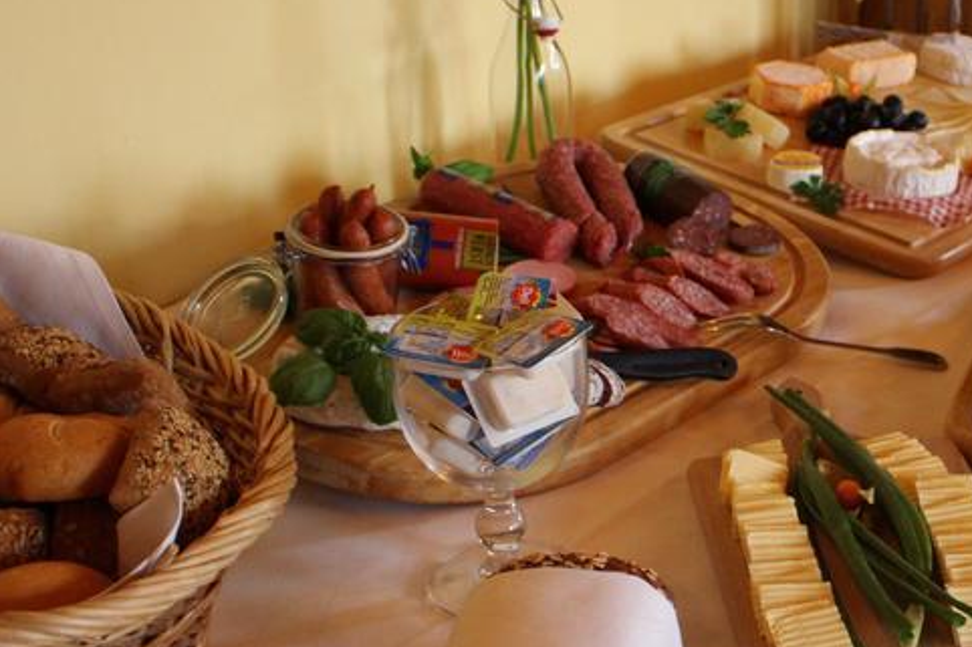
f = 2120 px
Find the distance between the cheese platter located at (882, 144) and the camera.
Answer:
Around 181 centimeters.
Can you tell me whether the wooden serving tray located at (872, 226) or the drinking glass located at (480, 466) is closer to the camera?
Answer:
The drinking glass is the nearer one.
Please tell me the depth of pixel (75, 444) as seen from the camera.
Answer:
That's 112 centimeters.
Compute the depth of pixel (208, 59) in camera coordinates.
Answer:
It's roughly 160 centimeters from the lens.
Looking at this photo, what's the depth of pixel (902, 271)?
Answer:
169 centimeters.
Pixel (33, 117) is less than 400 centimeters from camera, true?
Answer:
yes
